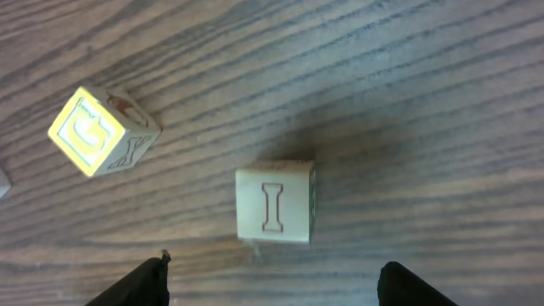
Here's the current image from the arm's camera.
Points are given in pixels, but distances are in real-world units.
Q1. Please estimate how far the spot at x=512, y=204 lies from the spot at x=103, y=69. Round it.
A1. 21 cm

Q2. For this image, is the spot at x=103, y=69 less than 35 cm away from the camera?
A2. yes

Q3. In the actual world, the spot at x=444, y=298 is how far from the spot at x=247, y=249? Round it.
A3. 11 cm

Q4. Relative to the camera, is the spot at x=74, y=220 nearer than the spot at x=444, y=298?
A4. no

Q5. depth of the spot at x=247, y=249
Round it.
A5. 17 cm

